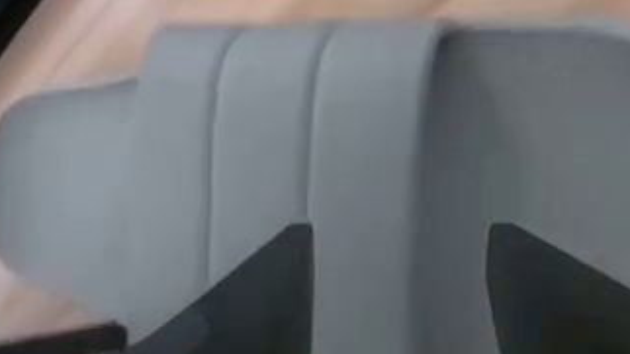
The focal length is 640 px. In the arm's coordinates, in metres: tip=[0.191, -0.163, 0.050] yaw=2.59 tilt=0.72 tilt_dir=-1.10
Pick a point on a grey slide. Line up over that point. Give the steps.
Grey slide: at (374, 220)
Spot straight below the gripper: (530, 210)
Error right in the picture ~ -0.021 m
Error up in the picture ~ -0.001 m
Picture right, in the arm's axes = (cos(yaw), sin(yaw)) = (cos(2.59), sin(2.59)) = (-0.852, 0.524)
Picture up, in the arm's axes = (-sin(yaw), cos(yaw)) = (-0.524, -0.852)
Move = error right * picture right + error up * picture up = -0.021 * (-0.852, 0.524) + (-0.001) * (-0.524, -0.852) = (0.018, -0.010) m
Goal = tip + move = (0.191, -0.163) + (0.018, -0.010) = (0.209, -0.173) m
Length of the move = sqrt(0.018**2 + (-0.010)**2) = 0.021 m
Lined up to begin with (within 0.02 m)? 0.021 >= 0.02, so no
